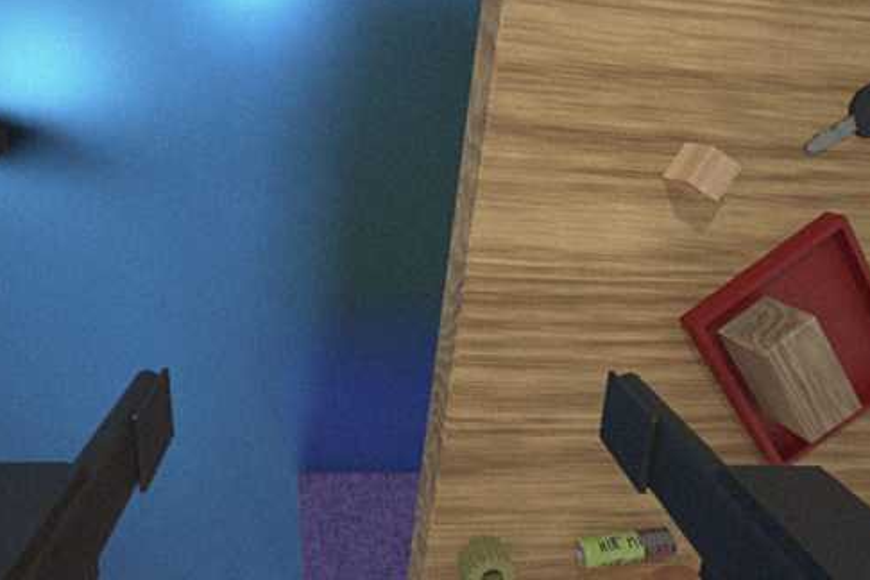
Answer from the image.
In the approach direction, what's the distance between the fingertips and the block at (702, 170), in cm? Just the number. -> 12.7
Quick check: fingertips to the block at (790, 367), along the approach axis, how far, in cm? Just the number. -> 11.5
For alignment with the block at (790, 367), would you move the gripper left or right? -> right
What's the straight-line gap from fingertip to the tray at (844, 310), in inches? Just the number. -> 11.2
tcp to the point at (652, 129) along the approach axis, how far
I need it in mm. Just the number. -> 143
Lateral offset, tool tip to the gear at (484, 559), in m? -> 0.057 right
